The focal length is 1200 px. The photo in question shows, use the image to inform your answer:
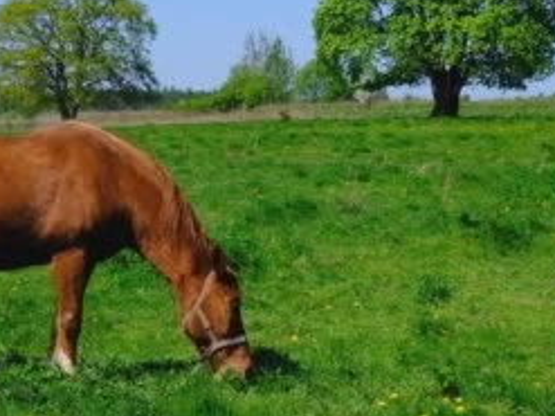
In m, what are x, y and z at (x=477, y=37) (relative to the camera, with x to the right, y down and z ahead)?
(9.02, -7.72, 54.14)

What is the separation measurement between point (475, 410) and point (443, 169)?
17048 mm

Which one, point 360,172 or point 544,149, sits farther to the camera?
point 544,149

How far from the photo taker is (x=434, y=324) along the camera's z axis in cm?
1395

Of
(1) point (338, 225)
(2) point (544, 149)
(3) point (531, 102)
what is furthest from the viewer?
(3) point (531, 102)

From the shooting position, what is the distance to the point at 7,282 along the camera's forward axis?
55.4 feet

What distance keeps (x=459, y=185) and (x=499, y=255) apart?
6549mm

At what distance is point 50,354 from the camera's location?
37.8 ft

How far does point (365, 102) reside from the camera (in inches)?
3049

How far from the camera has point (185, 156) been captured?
111ft

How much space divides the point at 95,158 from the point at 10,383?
2213 mm

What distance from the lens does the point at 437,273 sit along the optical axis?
1745 cm

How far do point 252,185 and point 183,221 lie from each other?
14.7 metres

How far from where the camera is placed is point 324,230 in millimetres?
20464

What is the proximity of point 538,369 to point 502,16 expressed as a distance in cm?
4398

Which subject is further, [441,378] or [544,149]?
[544,149]

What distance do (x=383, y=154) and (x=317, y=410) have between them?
941 inches

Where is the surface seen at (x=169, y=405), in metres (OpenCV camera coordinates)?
(-0.90, 1.64, 9.96)

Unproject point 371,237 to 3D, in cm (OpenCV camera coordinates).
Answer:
(156, 48, 1998)

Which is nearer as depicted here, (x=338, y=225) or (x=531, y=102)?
(x=338, y=225)

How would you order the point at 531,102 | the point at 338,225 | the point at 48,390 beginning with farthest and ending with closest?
the point at 531,102
the point at 338,225
the point at 48,390

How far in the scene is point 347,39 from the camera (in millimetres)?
57235

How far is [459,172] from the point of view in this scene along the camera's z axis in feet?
87.3
